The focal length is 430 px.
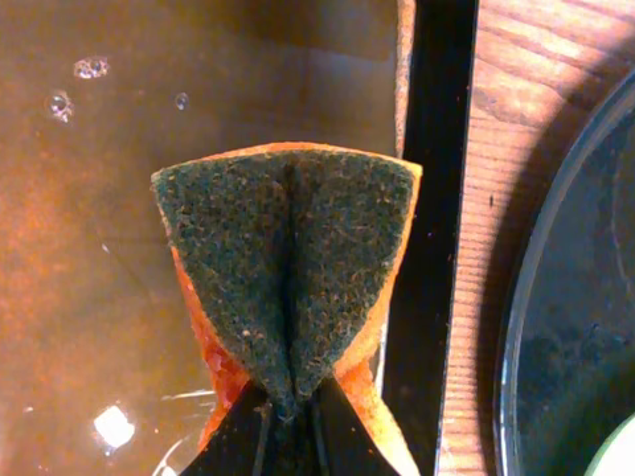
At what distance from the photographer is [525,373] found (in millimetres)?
189

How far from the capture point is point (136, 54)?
15.2 centimetres

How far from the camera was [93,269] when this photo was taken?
0.150 m

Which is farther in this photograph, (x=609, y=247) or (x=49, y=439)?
(x=609, y=247)

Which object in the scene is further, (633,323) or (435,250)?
(633,323)

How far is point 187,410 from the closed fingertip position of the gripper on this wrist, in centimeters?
8.2

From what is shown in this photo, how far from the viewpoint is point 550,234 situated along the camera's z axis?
0.191 m

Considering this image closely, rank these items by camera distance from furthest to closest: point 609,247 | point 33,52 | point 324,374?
point 609,247 > point 33,52 > point 324,374

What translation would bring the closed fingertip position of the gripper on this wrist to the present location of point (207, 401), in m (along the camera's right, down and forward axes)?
(-0.035, 0.028, 0.065)

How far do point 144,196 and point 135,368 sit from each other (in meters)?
0.063

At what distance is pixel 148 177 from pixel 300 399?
108 mm

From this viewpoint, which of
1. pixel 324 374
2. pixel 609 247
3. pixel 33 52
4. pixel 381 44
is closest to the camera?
pixel 324 374

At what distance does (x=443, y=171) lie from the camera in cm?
14.9

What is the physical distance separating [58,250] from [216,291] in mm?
95

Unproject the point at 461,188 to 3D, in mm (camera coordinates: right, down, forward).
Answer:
(46, -16, 141)

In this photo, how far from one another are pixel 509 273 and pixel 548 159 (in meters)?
0.055

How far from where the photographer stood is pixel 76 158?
0.148 meters

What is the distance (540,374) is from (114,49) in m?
0.217

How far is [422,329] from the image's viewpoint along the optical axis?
152 millimetres

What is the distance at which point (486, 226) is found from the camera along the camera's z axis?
19.1 centimetres

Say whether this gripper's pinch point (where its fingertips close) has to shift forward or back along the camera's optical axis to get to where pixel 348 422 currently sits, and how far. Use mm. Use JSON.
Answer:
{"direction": "back", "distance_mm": 27}

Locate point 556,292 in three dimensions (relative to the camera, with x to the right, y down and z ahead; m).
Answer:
(0.104, 0.024, 0.193)

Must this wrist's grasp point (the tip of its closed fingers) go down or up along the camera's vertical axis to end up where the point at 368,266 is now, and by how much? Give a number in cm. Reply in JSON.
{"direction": "up", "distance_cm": 2.8}

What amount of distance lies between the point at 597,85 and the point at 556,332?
4.56 inches

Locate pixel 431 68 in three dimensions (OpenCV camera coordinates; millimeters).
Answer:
(42, -64, 163)

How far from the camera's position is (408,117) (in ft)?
0.572

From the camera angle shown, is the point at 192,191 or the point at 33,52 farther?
the point at 33,52
